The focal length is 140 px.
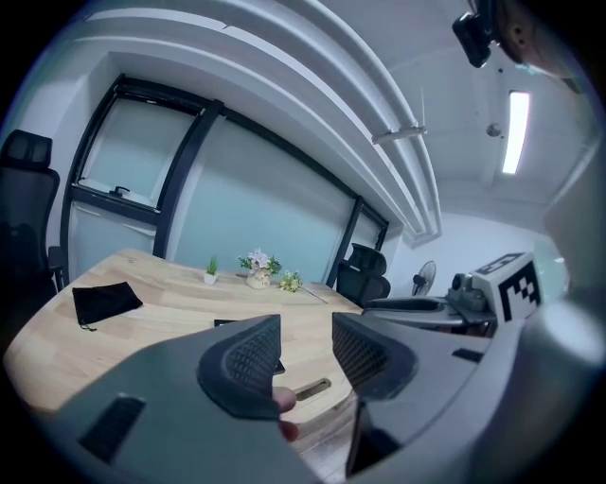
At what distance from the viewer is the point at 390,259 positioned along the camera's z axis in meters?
1.956

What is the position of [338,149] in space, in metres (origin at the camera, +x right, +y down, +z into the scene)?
(0.258, -0.730, 0.979)

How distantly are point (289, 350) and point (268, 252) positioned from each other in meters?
0.934

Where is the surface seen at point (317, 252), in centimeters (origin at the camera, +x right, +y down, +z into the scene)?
(13.2, 10.8, 151.8)

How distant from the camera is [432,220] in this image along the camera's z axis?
69.01 inches

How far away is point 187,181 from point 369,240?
2.184m

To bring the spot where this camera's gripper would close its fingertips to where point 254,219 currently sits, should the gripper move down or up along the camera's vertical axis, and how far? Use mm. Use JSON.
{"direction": "up", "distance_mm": 241}

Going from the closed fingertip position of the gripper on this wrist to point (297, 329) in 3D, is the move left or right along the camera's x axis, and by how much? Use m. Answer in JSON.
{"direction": "left", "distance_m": 0.036}

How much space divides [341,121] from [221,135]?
0.897m

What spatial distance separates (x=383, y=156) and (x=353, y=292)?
1.207 m

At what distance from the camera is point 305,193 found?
4.234ft

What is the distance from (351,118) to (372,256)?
998 millimetres

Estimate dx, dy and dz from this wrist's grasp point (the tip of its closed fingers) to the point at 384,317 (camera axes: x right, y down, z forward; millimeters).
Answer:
(70, 19, 9)

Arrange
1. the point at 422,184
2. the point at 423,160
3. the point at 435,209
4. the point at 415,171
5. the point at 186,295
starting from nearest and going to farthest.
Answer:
the point at 186,295
the point at 423,160
the point at 415,171
the point at 422,184
the point at 435,209

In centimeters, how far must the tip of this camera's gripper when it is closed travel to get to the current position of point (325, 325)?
54.7

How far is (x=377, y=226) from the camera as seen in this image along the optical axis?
203.4 cm

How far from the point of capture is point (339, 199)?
5.027 ft

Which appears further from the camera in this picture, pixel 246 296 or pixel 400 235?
pixel 400 235

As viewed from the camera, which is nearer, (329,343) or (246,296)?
(329,343)

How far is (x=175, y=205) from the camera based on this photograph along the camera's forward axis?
2.378 ft

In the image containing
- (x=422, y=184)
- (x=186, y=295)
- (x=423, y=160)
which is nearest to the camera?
(x=186, y=295)

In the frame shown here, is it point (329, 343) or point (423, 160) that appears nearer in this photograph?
point (329, 343)

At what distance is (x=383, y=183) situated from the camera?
4.582ft

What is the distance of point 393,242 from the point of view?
1.974 m

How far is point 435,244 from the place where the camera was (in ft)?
6.952

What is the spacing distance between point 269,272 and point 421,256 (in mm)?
2878

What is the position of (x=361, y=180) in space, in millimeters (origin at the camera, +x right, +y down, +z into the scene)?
(530, -599, 1234)
